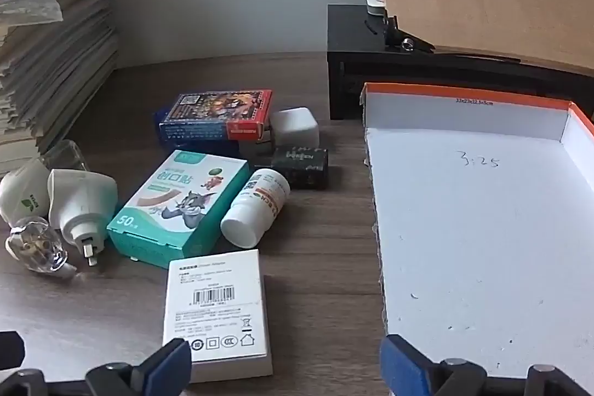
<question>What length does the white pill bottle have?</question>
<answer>0.062 m</answer>
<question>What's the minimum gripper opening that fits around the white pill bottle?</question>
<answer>0.031 m</answer>
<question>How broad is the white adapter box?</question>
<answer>0.058 m</answer>
